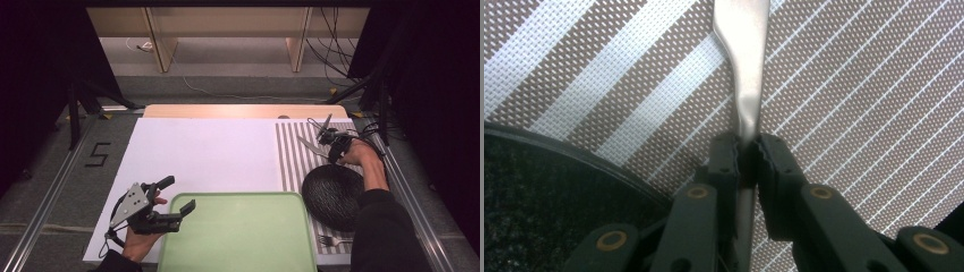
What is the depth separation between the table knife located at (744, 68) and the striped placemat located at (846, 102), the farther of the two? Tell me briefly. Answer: Roughly 0.031 meters farther from the camera.
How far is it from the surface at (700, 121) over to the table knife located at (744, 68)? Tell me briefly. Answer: I'd say 0.031 meters.
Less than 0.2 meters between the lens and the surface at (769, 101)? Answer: yes
